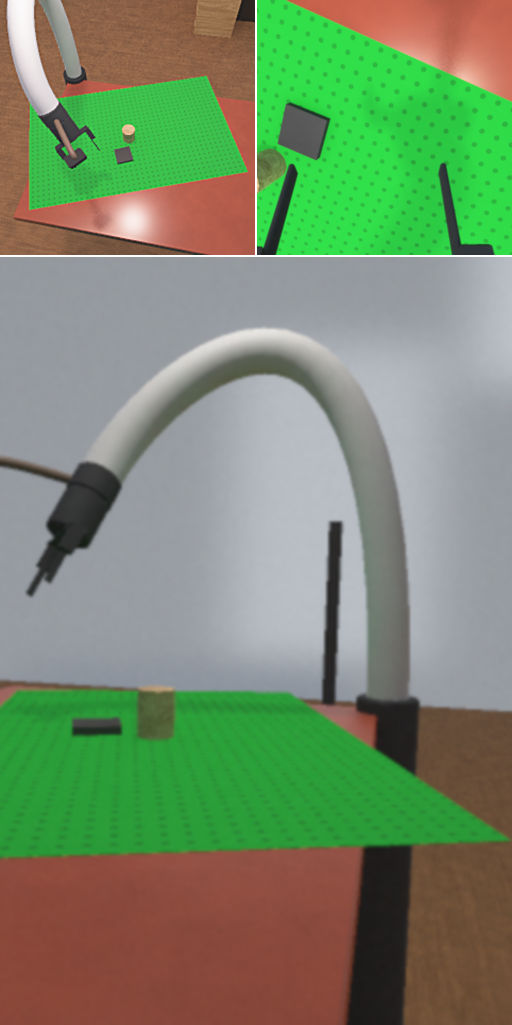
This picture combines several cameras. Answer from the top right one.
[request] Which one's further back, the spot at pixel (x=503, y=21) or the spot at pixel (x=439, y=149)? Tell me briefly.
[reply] The spot at pixel (x=439, y=149) sits farther back.
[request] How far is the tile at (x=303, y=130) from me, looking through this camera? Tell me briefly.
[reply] The tile at (x=303, y=130) sits about 32.2 cm away.
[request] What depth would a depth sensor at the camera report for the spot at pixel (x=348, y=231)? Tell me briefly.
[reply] Roughly 35.8 cm.
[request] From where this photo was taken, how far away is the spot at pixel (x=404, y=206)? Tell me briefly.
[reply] Roughly 32.8 cm.
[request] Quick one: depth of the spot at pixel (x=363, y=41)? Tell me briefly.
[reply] It's about 28.8 cm away.
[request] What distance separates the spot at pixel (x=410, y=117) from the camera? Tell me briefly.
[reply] About 29.7 cm.
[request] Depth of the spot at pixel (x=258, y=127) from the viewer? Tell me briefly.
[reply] 34.9 cm or so.
